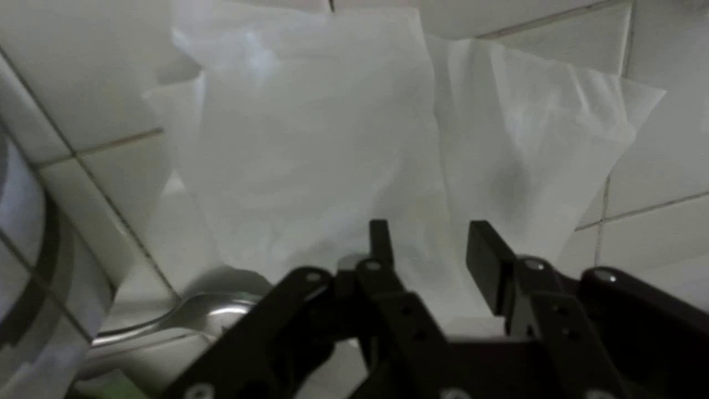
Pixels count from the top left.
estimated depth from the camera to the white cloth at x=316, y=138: 16.3 cm
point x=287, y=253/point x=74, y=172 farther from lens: point x=287, y=253
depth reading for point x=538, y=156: 18.6 cm
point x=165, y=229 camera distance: 18.4 cm
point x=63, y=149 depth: 15.9 cm
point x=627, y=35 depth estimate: 16.0 cm
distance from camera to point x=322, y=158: 17.0 cm
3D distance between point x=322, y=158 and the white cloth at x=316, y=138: 1.0 cm
